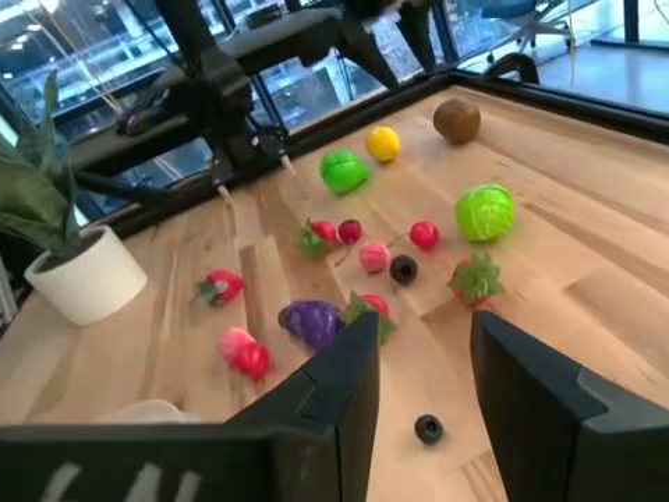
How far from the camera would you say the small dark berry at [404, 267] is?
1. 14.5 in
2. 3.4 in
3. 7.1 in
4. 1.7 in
1.

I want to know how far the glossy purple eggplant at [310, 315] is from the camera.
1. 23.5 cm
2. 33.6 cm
2.

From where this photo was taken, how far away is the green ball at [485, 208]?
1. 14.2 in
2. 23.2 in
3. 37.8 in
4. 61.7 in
1.

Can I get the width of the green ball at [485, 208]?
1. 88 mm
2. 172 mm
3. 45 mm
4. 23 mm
3.

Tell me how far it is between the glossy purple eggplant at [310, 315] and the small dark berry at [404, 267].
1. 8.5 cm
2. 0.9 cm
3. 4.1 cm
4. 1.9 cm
1.

